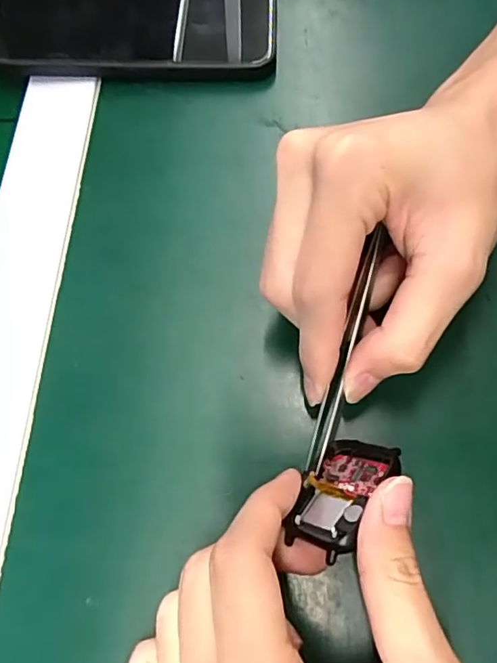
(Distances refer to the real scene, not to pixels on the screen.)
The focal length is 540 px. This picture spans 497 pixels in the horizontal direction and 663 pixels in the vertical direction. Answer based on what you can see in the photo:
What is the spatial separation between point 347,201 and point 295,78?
6.18 inches

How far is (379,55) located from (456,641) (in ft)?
0.976

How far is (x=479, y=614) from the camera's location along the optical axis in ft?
0.644

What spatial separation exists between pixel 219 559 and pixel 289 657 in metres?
0.034

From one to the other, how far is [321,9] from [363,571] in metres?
0.308

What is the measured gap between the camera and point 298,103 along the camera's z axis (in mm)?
292

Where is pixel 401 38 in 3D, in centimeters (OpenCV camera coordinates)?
(9.4, -17.5, 30.7)

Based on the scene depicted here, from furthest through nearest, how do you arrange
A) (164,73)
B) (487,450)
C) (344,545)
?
(164,73), (487,450), (344,545)

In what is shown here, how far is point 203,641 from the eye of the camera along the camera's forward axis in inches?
6.59

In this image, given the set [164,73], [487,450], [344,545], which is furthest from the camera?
[164,73]

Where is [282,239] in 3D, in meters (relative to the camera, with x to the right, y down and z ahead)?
(0.015, -0.035, 0.201)

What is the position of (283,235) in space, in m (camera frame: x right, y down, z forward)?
(0.015, -0.036, 0.201)

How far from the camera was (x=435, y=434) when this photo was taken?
0.736ft

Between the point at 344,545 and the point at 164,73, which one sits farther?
the point at 164,73

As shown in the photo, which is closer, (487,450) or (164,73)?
(487,450)

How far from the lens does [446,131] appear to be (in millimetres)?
194

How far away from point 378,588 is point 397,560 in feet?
0.034

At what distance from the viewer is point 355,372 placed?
20.5 centimetres

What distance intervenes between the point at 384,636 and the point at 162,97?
28.0 cm

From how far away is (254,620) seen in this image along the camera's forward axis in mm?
155

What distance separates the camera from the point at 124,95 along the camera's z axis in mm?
309

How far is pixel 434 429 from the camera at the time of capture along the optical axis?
0.739 feet
